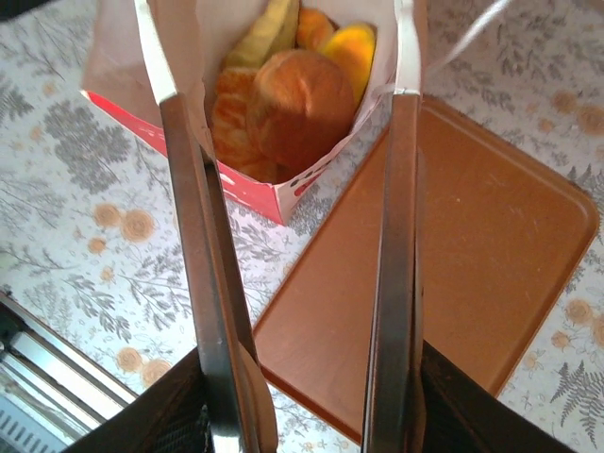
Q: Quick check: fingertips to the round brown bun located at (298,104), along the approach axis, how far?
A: I'd say 0.21 m.
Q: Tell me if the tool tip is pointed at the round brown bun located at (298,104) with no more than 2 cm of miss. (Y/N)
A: N
